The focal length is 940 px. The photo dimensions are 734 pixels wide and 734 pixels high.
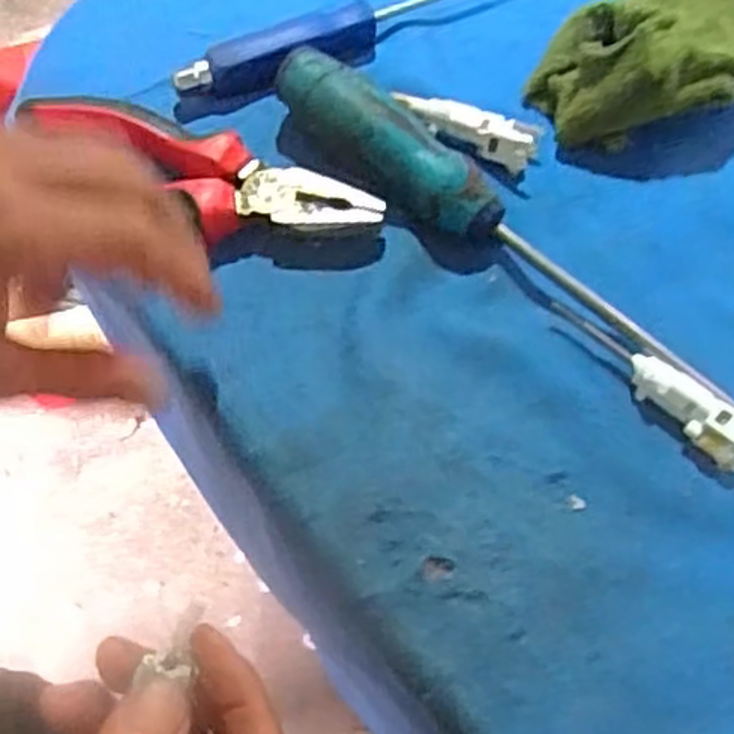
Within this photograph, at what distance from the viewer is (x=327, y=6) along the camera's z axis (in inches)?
17.21

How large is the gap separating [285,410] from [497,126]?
0.147 meters

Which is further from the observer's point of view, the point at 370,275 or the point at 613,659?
the point at 370,275

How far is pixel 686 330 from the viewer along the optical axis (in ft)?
1.212

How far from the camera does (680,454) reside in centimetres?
34.4

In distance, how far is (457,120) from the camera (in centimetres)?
39.7

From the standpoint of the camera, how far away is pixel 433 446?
1.125ft

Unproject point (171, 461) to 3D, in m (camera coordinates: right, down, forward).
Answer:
(-0.216, 0.105, 1.012)

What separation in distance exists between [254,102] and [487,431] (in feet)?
0.590

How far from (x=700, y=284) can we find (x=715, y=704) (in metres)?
0.158

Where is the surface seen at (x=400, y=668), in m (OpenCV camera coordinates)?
(0.011, 0.101, 0.310)

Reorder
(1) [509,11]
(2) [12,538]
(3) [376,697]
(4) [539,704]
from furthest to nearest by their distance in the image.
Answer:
(2) [12,538] > (1) [509,11] > (3) [376,697] > (4) [539,704]

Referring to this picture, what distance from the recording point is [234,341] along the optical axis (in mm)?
361

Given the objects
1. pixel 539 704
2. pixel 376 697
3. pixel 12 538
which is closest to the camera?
pixel 539 704

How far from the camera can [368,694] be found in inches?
13.95

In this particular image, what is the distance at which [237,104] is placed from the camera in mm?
415

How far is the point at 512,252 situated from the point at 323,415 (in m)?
0.098

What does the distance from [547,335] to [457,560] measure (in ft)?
0.315

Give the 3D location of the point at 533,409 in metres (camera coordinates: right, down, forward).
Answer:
(0.060, 0.016, 0.351)

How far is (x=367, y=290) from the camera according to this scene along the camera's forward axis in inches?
14.72

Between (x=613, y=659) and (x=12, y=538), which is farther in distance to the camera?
(x=12, y=538)

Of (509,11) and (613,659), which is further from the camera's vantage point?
(509,11)

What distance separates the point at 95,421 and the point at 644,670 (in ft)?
2.732
